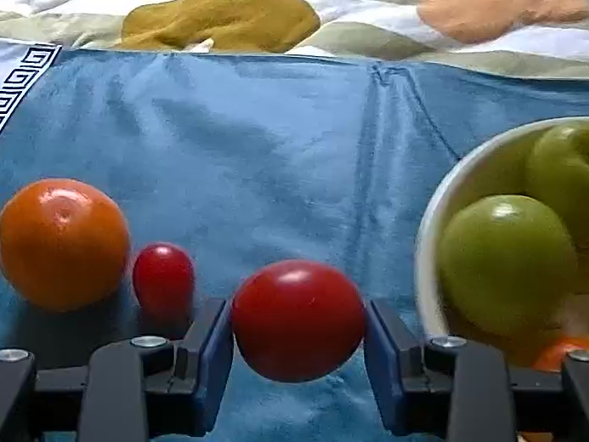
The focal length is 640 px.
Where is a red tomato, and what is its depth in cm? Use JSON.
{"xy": [296, 314], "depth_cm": 13.4}
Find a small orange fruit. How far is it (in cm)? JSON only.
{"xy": [60, 234], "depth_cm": 25.3}
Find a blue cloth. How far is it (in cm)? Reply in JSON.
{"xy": [249, 161], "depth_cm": 34.6}
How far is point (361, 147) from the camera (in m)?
0.348
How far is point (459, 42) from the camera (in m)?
0.760
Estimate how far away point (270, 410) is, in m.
0.241
